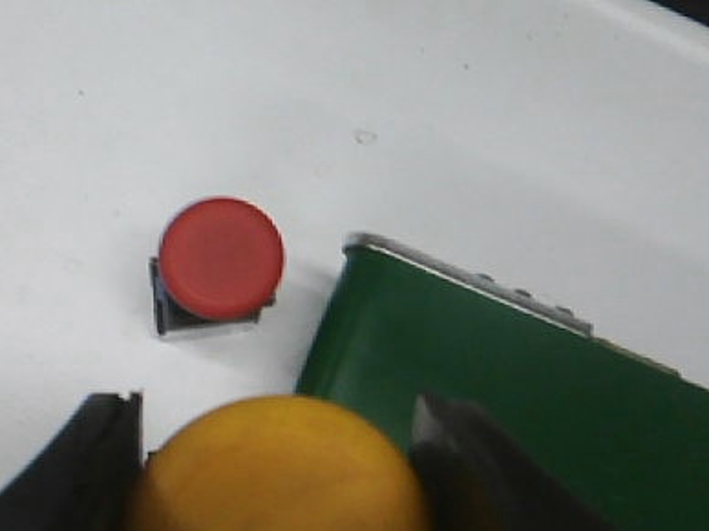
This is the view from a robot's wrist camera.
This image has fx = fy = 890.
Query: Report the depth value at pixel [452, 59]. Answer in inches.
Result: about 15.3 in
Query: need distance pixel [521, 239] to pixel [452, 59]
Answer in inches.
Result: about 3.3 in
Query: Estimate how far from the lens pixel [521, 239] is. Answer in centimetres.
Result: about 37.4 cm
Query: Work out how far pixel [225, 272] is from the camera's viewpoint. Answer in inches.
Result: about 10.6 in
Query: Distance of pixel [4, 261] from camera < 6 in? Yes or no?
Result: no
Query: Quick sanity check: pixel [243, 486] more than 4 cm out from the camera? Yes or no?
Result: yes
